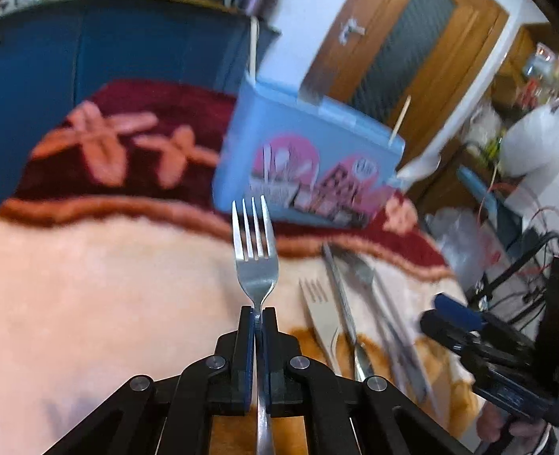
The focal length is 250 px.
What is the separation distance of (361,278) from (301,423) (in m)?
0.13

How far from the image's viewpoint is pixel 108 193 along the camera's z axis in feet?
0.54

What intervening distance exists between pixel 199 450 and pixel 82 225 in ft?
0.55

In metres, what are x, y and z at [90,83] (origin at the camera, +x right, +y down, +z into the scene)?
(-0.469, -0.391, 0.411)

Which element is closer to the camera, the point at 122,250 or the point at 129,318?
the point at 129,318

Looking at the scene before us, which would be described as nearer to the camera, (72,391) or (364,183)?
(72,391)

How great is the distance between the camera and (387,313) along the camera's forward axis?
20.6 centimetres

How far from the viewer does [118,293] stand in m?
0.12

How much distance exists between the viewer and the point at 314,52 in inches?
47.34

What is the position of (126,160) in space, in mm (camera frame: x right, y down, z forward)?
(-144, -67, 196)

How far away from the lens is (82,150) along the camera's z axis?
0.583ft

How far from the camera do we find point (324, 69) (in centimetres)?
118.0

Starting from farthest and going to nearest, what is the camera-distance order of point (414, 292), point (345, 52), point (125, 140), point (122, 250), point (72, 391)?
1. point (345, 52)
2. point (414, 292)
3. point (125, 140)
4. point (122, 250)
5. point (72, 391)

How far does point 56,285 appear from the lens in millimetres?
100

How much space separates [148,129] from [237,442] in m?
0.30

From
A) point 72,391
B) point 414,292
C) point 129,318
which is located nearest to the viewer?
point 72,391

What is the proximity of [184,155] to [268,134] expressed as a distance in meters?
0.11

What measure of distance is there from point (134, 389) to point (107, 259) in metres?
0.10

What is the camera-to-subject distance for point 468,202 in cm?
69.1

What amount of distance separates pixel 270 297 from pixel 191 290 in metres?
0.06

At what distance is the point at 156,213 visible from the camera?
0.564 feet

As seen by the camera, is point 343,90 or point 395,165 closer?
point 395,165

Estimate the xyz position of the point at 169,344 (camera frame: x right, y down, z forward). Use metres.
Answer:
(-0.062, 0.065, 0.117)
